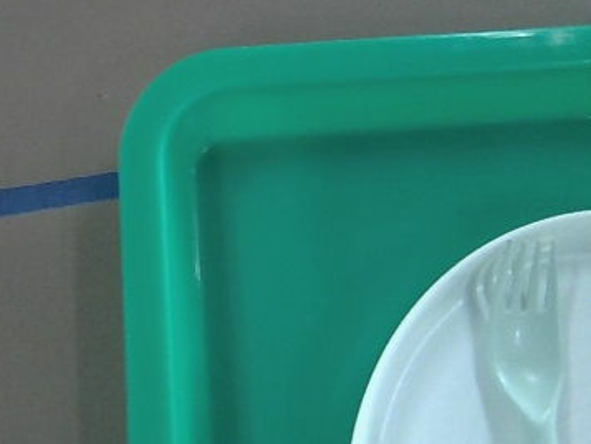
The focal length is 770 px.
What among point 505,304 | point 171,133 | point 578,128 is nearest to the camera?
point 171,133

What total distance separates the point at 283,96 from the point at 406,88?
3.9 centimetres

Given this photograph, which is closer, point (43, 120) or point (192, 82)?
point (192, 82)

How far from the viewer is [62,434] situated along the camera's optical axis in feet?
0.82

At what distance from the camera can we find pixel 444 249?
0.27 meters

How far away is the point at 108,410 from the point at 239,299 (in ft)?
0.18

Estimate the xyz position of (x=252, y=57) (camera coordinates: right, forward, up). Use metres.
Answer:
(-0.013, 0.239, 0.052)

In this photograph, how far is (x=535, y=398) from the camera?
0.850ft

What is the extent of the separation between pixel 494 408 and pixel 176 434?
10.2 cm

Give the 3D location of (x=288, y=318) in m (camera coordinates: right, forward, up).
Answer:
(-0.002, 0.262, -0.032)

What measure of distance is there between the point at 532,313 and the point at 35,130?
0.584 feet

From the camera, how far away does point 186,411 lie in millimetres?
236

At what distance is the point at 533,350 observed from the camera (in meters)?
0.26

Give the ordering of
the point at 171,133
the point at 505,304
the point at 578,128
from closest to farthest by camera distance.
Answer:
the point at 171,133
the point at 505,304
the point at 578,128

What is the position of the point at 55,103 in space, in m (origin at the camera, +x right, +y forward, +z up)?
(-0.085, 0.266, 0.042)

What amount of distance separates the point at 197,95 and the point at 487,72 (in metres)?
0.09

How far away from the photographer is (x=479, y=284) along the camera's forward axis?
0.838ft

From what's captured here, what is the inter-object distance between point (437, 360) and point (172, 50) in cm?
14.0

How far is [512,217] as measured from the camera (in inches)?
10.93

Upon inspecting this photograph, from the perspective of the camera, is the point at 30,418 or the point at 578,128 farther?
the point at 578,128

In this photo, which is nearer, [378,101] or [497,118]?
[378,101]

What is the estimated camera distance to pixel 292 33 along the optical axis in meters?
0.28

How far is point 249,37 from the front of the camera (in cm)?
27.9
